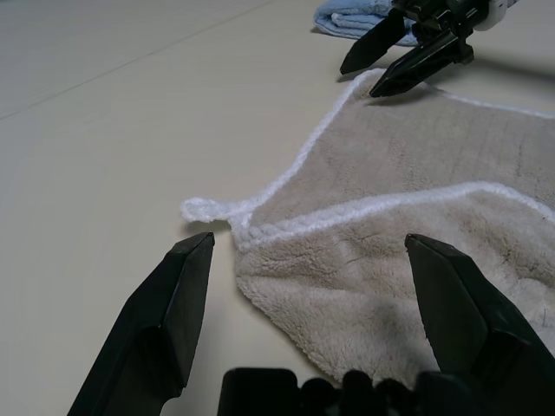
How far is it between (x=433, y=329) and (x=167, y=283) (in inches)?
2.97

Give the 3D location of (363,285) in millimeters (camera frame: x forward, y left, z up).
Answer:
(183, -46, -40)

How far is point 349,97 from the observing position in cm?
34.9

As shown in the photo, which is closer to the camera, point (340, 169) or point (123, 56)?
point (340, 169)

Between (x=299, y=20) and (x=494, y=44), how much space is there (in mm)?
289

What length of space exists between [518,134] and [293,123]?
0.193 meters

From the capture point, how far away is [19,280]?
20.7cm

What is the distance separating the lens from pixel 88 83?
0.423 metres

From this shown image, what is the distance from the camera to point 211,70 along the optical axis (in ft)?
1.398

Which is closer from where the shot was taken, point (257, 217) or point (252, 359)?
point (252, 359)

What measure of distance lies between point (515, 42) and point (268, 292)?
47.6 centimetres

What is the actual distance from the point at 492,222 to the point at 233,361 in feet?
0.545

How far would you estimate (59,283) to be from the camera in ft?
0.667

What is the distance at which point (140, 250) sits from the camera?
0.218m

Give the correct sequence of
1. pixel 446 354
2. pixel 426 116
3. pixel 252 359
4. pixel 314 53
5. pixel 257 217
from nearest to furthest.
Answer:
1. pixel 446 354
2. pixel 252 359
3. pixel 257 217
4. pixel 426 116
5. pixel 314 53

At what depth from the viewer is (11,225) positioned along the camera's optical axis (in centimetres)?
24.2

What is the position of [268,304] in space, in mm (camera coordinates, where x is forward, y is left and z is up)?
(182, 5, -50)

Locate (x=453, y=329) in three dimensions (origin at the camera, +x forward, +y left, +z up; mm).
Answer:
(87, -45, -31)

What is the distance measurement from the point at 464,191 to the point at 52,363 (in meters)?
0.258

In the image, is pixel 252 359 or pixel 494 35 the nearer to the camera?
pixel 252 359

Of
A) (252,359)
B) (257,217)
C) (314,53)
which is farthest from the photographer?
(314,53)

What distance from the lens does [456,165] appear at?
0.861 feet

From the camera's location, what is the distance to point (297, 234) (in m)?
0.194
